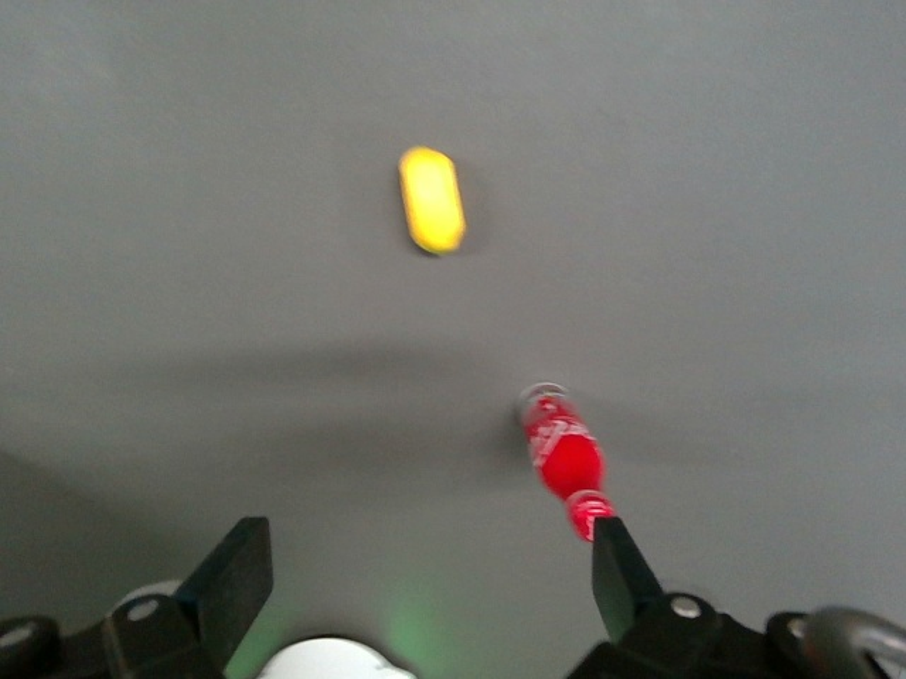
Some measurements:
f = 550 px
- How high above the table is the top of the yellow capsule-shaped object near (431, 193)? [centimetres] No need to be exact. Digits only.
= 5
